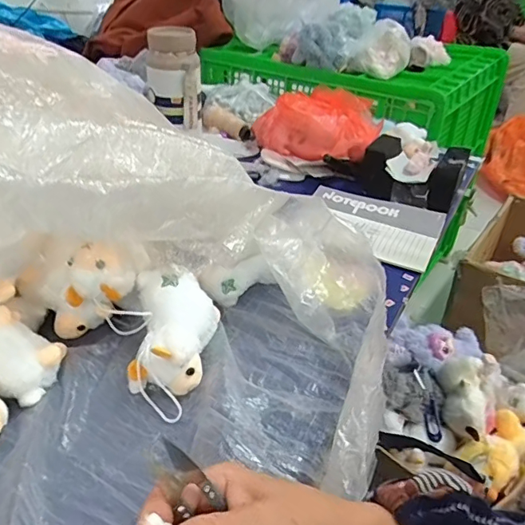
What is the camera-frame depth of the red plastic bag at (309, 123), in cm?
88.6
